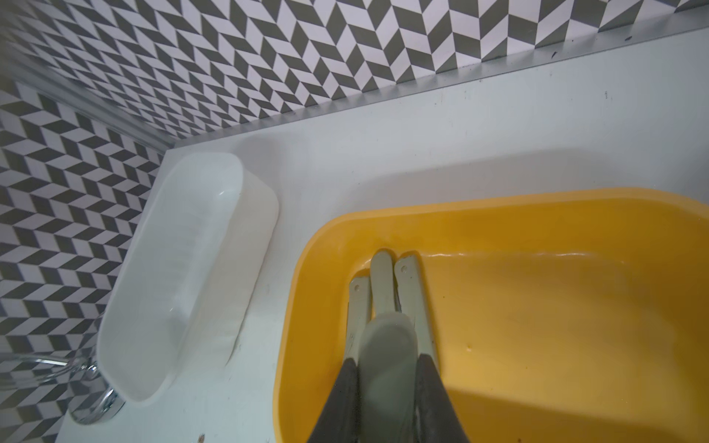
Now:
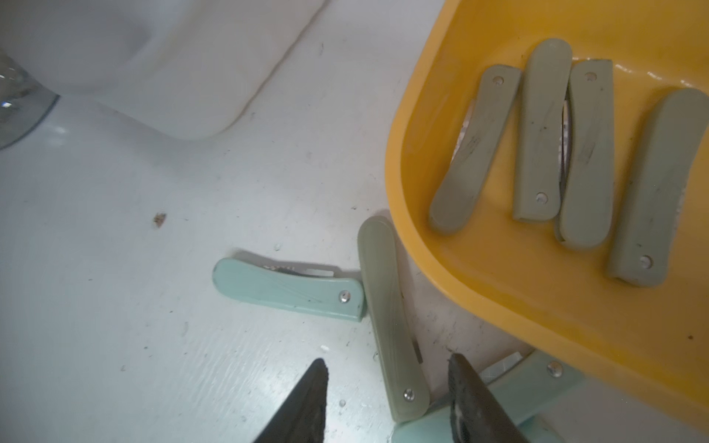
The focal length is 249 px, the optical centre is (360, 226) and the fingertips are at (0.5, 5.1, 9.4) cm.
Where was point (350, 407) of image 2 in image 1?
out of view
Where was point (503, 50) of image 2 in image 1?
[358, 264]
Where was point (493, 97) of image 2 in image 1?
[357, 300]
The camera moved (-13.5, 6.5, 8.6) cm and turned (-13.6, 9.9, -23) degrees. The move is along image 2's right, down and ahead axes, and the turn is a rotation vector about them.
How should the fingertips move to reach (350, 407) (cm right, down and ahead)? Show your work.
In image 1: out of view, so can't triangulate
Estimated depth ~ 13.6 cm
Right of the camera ~ -0.6 cm
Down from the camera ~ 9.3 cm
From the fingertips = (right, down, depth) - fingertips = (-0.6, 9.3, 13.6) - (0.5, 5.1, 9.4) = (-1.1, 4.2, 4.2) cm
Would closing now pinch that exact spot? no
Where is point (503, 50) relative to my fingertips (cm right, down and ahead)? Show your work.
In image 1: (358, 264)
Lens distortion: small
With the camera's turn undone = (358, 264) rotated by (13.6, -9.9, 23) degrees = (312, 194)
Shift in x = 312 - 503 = -191 px
Pixels from centre = 312 - 360 = -48 px
Depth = (focal length * move right - pixels from centre * move ahead) / shift = (249 * (-13.5) - (-48) * 8.6) / (-191) = (-3361.5 - (-412.8)) / (-191) = -2948.7 / (-191) = 15.4 cm
Right of the camera ~ 8.8 cm
Down from the camera ~ -10.2 cm
From the fingertips = (right, down, depth) - fingertips = (8.8, -10.2, 15.4) - (0.5, 5.1, 9.4) = (8.3, -15.3, 6.0) cm
Would closing now pinch that exact spot? no
